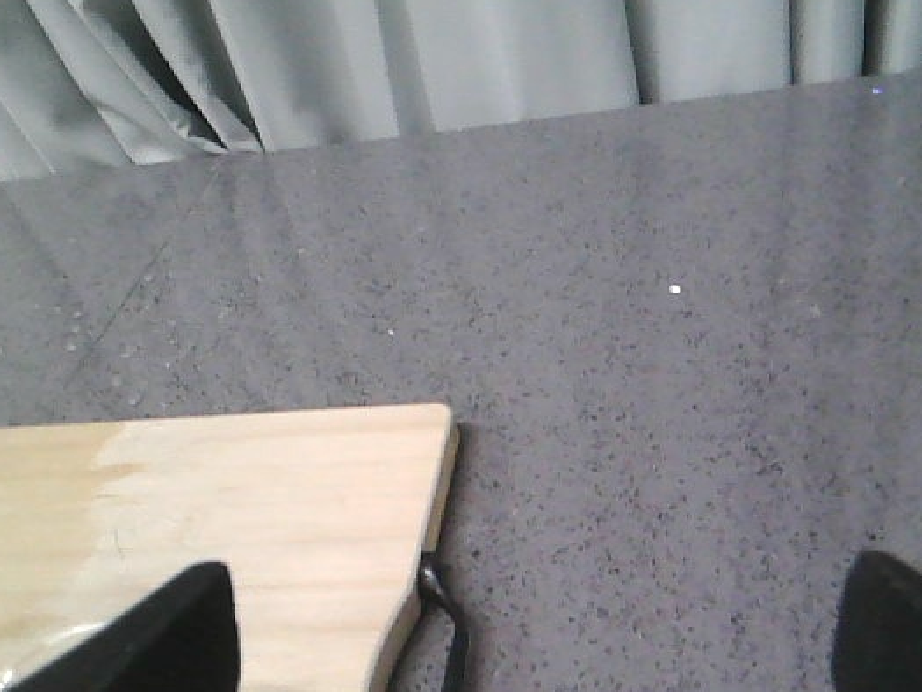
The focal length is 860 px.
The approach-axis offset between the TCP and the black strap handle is 16.5 cm.
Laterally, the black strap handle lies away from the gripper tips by 4.1 cm left.
